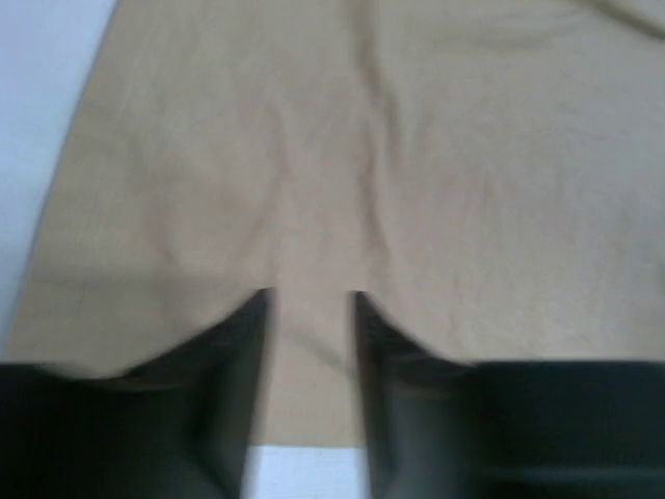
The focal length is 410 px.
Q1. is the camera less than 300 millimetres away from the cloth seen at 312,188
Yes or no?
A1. yes

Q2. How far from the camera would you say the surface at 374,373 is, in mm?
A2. 79 millimetres

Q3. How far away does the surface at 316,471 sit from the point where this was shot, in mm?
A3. 245 millimetres

